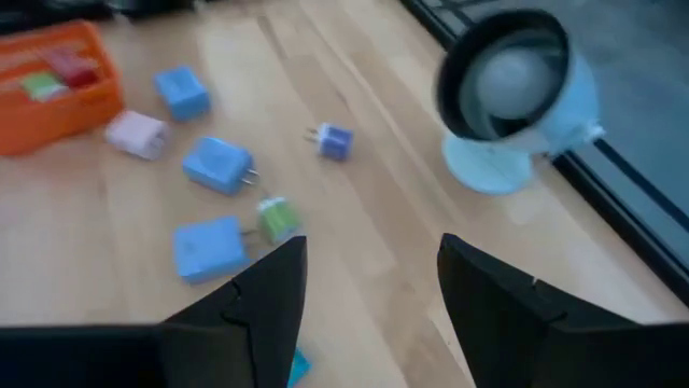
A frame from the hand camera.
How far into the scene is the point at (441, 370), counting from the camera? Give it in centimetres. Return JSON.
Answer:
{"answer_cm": 29.5}
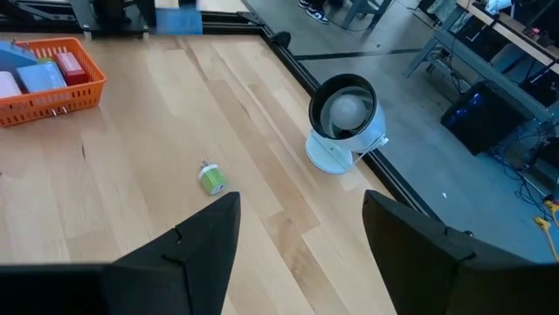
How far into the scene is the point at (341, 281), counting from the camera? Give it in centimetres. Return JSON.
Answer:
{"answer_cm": 42.0}
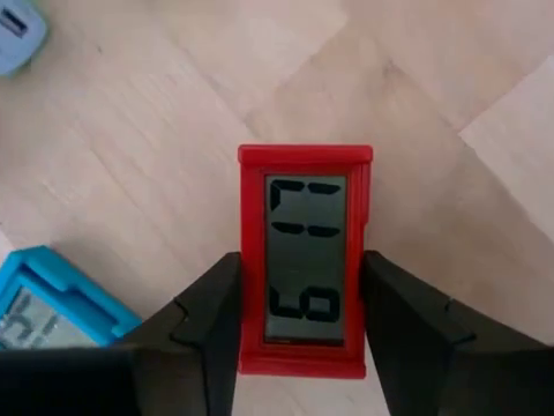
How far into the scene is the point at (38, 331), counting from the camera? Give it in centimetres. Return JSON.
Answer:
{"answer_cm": 12.2}
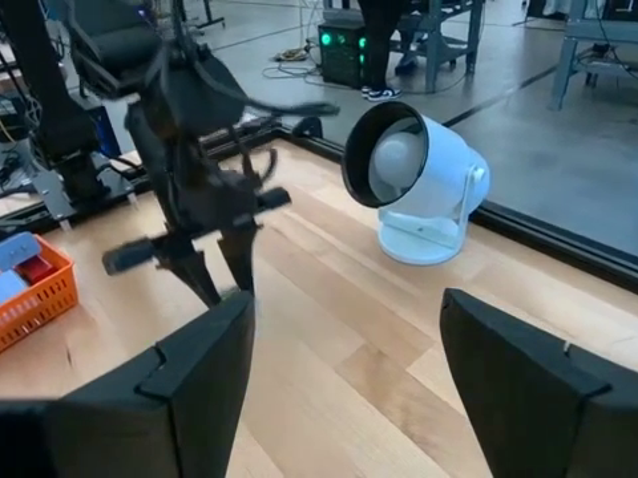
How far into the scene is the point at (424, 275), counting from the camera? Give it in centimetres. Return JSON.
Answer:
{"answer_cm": 49.9}
